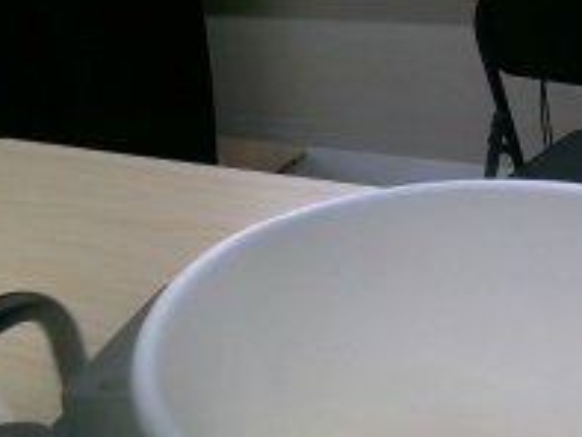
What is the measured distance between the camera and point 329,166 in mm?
1765

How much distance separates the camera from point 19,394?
12.19 inches

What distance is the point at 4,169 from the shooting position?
0.597 meters

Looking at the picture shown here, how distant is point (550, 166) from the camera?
103.5 centimetres

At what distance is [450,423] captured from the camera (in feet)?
0.304

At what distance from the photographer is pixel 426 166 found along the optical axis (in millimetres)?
1606

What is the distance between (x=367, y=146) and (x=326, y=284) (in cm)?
161.1

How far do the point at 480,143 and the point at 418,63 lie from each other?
0.779 feet

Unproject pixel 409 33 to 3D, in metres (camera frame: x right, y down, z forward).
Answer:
(0.275, -0.425, 1.493)

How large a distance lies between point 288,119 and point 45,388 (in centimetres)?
150.5

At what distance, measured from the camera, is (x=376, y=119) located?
1632mm

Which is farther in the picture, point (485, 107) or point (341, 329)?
point (485, 107)

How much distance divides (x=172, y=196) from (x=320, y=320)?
0.423m

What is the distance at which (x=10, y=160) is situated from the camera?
0.618 m

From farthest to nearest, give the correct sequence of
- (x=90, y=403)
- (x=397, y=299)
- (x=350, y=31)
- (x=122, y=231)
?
(x=350, y=31)
(x=122, y=231)
(x=397, y=299)
(x=90, y=403)

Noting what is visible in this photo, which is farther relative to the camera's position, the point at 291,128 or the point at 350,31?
the point at 291,128

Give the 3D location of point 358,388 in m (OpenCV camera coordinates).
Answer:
(0.010, 0.025, 0.094)
